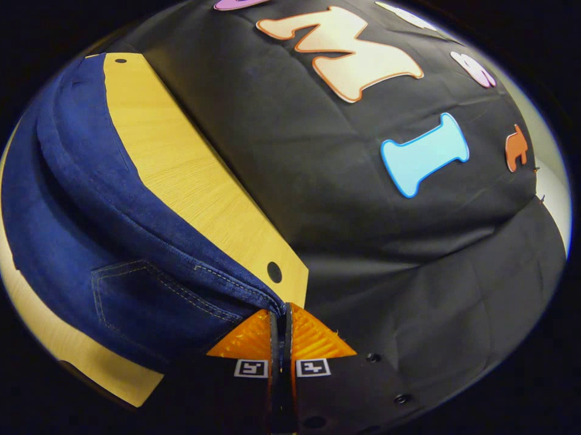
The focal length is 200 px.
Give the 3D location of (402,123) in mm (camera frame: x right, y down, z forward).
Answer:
(248, -235, 326)

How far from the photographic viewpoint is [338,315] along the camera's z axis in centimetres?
62.1

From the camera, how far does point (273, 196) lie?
0.488m

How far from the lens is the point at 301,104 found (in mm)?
346

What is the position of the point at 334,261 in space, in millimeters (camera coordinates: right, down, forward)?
(138, 155, 580)

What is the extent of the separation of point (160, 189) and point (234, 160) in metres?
0.227

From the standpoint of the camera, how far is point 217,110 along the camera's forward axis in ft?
1.257

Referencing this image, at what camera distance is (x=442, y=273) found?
563 mm

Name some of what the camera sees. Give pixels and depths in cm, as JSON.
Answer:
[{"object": "desk", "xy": [185, 182], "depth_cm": 33.5}]

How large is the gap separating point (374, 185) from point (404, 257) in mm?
324

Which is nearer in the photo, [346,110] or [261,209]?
[346,110]

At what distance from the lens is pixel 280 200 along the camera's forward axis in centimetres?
49.2

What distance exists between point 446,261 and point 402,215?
0.394 meters

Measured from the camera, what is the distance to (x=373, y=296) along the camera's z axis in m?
0.615

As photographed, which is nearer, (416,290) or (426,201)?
(426,201)

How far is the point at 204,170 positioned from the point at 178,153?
7.8 centimetres

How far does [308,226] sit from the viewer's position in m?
0.517
